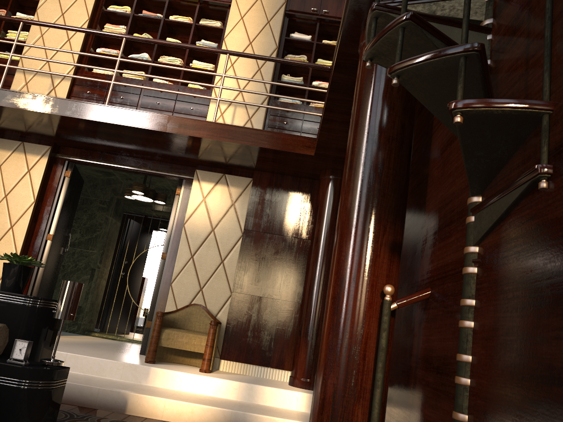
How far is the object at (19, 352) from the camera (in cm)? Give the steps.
Endpoints: (22, 339), (17, 364)
Physical span ≈ 11.1 cm
Apparent span = √((22 − 17)² + (364 − 339)²) = 25 px
Focal length ≈ 490 px
Depth = focal length × physical span ÷ apparent span = 490 × 11.1 ÷ 25 = 217.6 cm
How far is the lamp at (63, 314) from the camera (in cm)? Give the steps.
Endpoints: (73, 281), (51, 365)
Physical span ≈ 41.6 cm
Apparent span = √((73 − 51)² + (365 − 281)²) = 87 px
Depth = focal length × physical span ÷ apparent span = 490 × 41.6 ÷ 87 = 234.3 cm
